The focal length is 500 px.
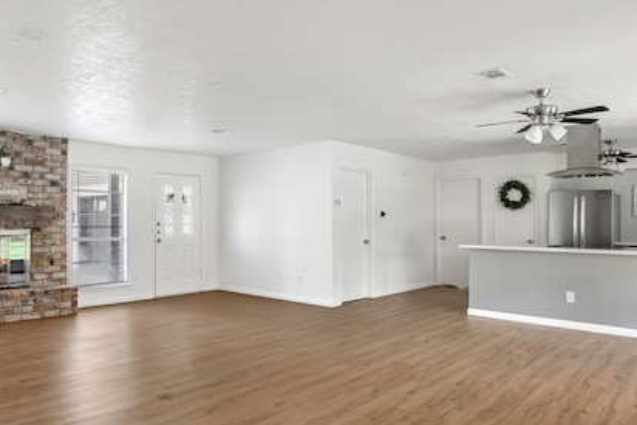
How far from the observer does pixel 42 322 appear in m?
6.22

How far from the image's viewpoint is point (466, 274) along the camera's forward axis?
9.99m

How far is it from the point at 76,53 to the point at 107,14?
807mm

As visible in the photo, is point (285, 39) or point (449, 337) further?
point (449, 337)

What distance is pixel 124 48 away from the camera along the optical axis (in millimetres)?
3430

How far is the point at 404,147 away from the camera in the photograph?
842cm

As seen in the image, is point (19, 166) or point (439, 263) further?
point (439, 263)

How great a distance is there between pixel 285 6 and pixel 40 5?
4.59 ft

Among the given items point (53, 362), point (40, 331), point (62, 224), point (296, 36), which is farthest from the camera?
point (62, 224)

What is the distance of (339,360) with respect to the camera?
15.5ft

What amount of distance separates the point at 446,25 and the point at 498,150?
622 centimetres

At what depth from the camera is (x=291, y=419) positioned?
3323 mm

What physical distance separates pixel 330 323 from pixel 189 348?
1.99 m

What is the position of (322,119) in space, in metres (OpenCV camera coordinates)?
(0.03, -1.13, 6.09)

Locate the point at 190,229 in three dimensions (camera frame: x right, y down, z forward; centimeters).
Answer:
(-232, 31, 886)

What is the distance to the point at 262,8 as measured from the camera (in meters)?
2.86

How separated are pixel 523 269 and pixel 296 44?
475 cm

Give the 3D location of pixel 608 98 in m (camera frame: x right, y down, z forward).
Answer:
(2.82, -1.13, 5.20)

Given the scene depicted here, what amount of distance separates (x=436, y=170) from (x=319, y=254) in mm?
3791

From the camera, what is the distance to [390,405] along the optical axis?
3633mm

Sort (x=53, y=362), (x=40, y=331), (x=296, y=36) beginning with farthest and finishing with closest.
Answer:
(x=40, y=331), (x=53, y=362), (x=296, y=36)

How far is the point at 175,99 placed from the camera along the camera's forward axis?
4885 millimetres

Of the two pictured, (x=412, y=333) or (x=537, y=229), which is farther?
(x=537, y=229)
